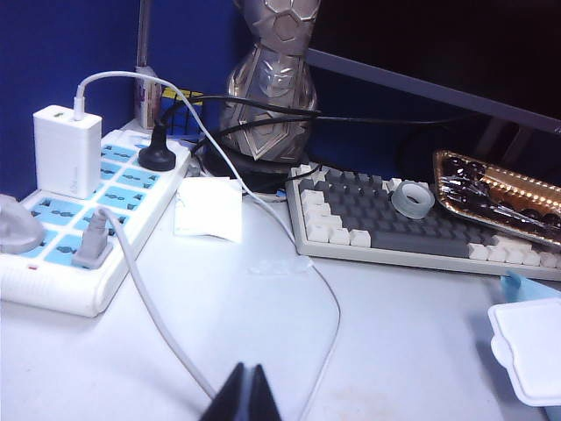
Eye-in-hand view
(1) Is the point at [425, 405] nearer the camera than the point at [211, 205] is?
A: Yes
B: No
Solution: A: Yes
(2) Distance of the point at [250, 177] from the lens?
A: 0.302 metres
B: 0.506 metres
Solution: B: 0.506 metres
(3) Which sits closer to the camera, the point at [188, 189] or the point at [452, 317], in this frame?
A: the point at [188, 189]
B: the point at [452, 317]
Solution: B: the point at [452, 317]
